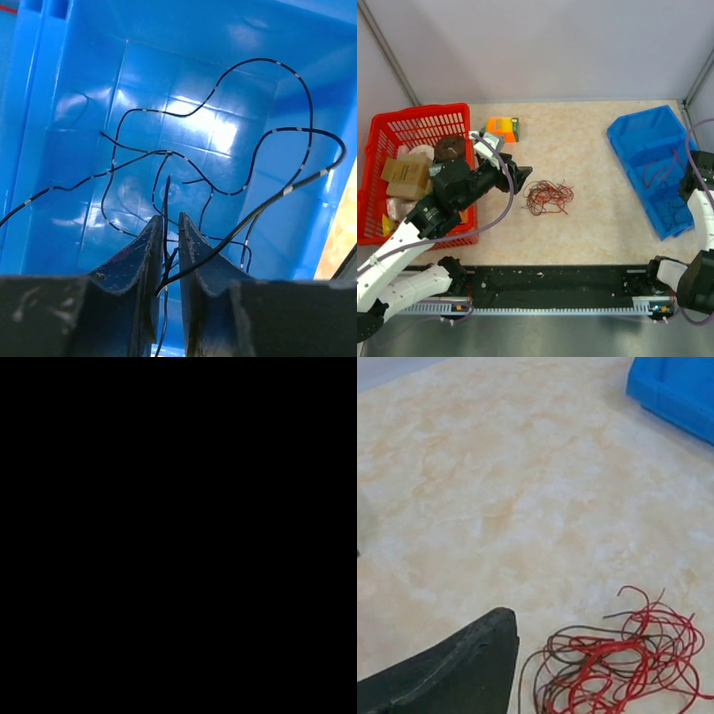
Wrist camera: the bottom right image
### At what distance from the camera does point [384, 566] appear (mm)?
530

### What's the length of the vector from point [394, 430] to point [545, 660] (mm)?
332

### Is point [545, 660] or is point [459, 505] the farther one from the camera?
point [459, 505]

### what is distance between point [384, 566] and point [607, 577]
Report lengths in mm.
216

